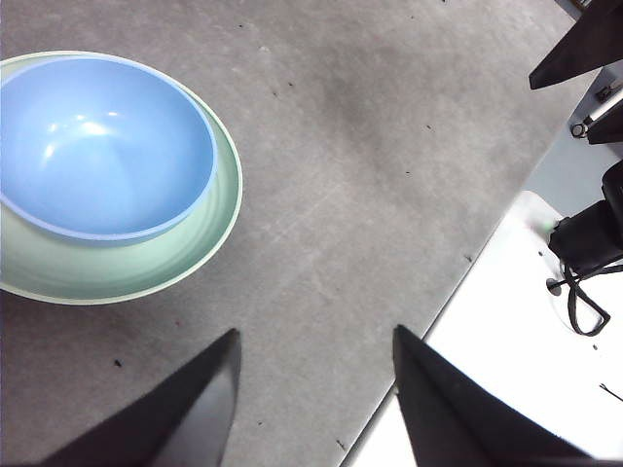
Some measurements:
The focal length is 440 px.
Along the image's horizontal axis, which side of the green plate at (46, 268) do the jaws fall on? Answer: right
Compared with the green plate at (46, 268), is the blue bowl at (109, 148) down or up in the picture? Answer: up
Would the blue bowl at (109, 148) be to the left of the fingers in this picture? (Y/N) Answer: Y
